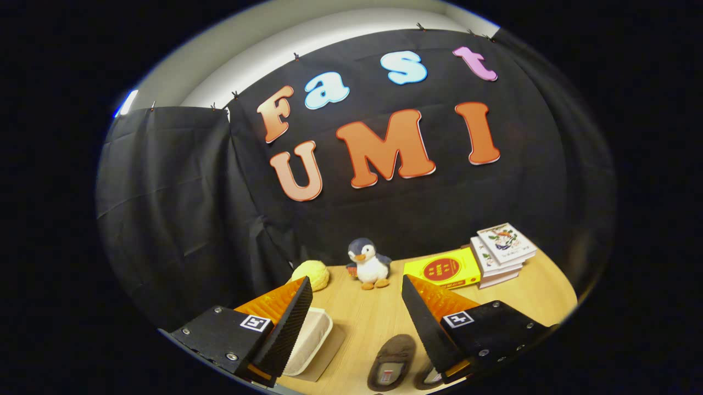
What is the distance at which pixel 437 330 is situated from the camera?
0.208 ft

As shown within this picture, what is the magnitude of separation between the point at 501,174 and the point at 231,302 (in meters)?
1.487

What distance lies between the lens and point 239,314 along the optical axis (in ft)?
0.213

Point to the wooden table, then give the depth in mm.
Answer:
(362, 312), 478 mm

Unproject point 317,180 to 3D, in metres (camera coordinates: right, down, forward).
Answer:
(-0.190, -0.133, 0.846)

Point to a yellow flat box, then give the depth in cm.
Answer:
[442,269], 50.6 cm

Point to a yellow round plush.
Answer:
(311, 274)

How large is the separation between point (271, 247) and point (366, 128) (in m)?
0.933

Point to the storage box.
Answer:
(313, 343)

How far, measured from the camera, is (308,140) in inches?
31.31

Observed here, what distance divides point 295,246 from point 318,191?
0.472 meters

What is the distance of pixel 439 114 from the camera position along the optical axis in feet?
1.894

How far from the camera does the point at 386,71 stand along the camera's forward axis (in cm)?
57.4

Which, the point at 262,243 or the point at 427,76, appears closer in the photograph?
the point at 427,76

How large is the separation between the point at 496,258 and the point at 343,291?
1.819ft

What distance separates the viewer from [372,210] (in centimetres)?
79.6

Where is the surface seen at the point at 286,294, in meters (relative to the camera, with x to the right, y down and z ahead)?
(-0.050, 0.074, 0.107)

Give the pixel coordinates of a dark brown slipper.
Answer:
[390, 362]

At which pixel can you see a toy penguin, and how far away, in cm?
[369,264], 61.1 cm

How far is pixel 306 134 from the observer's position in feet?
2.588

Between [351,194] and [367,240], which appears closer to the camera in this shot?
[367,240]

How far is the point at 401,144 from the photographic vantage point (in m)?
0.663

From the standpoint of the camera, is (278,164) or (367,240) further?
(278,164)
